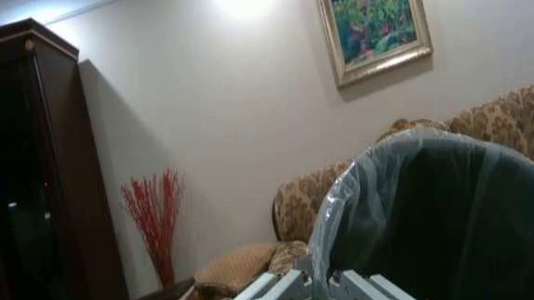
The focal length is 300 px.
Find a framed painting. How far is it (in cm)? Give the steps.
Position in the image: (375, 23)
Edge pixels: (325, 29), (423, 7)
Size in pixels = √((423 − 325)² + (29 − 7)²) = 100 px
Real size ≈ 79.6 cm
Depth = focal length × real size ÷ size in pixels = 300 × 79.6 ÷ 100 = 238.8 cm
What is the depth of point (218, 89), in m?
2.273
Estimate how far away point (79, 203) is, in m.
1.874
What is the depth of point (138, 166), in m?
2.204
